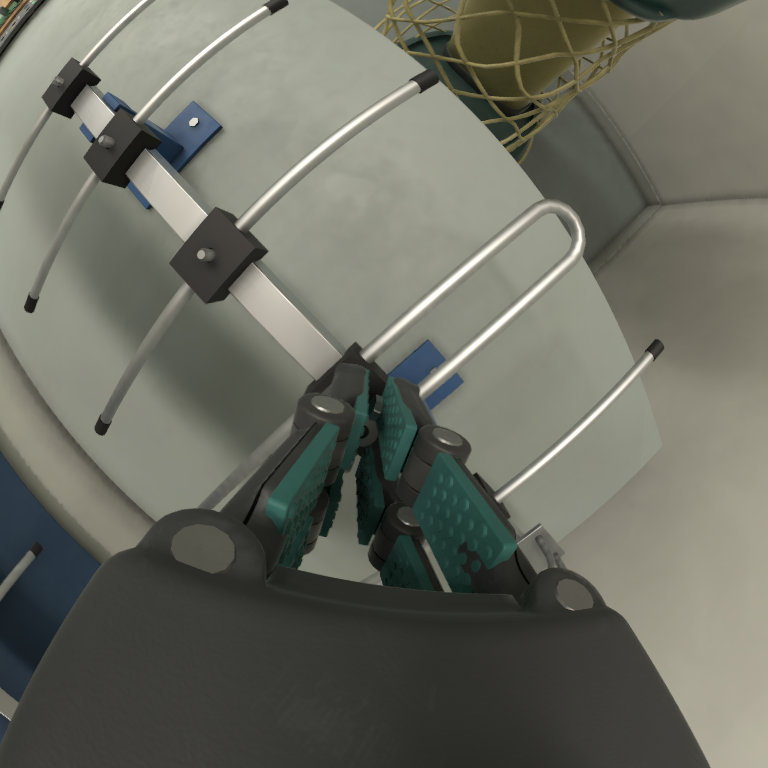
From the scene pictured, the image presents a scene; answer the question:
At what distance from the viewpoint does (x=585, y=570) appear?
0.381 metres

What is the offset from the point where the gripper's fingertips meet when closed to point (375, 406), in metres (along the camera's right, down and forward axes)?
(0.005, -0.015, -0.002)

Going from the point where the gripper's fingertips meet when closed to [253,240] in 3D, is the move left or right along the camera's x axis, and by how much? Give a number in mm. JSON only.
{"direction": "left", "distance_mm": 54}

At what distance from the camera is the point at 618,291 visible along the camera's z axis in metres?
0.813

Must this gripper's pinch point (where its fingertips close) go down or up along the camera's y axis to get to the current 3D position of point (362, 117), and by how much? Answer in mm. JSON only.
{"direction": "up", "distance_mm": 146}

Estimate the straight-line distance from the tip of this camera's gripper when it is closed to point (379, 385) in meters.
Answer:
0.038

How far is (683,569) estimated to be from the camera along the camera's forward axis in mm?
259

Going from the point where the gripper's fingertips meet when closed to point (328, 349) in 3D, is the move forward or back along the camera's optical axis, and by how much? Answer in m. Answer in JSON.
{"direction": "forward", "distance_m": 0.038}

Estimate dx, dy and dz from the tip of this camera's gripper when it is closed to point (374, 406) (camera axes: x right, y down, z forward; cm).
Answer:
(0.5, -1.5, -0.1)

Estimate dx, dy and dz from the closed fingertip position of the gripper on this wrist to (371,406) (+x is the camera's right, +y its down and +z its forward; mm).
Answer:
(4, -15, 4)

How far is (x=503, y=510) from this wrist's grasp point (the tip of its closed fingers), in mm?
117

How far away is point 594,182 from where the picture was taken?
94.6 centimetres

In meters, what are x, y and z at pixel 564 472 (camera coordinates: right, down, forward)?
(0.208, 0.102, 0.335)

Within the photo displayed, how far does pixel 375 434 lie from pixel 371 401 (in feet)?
0.048

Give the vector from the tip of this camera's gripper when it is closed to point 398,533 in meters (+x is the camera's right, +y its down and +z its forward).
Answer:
(0.013, 0.022, -0.034)

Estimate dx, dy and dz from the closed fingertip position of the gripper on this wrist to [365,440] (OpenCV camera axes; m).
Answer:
(0.001, 0.000, 0.012)

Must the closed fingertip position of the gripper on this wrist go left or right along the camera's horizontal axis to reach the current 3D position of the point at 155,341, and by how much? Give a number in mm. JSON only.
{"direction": "left", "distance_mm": 113}

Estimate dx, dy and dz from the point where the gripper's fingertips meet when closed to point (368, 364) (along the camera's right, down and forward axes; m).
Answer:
(0.001, -0.032, 0.028)

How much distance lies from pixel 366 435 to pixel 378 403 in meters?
0.021
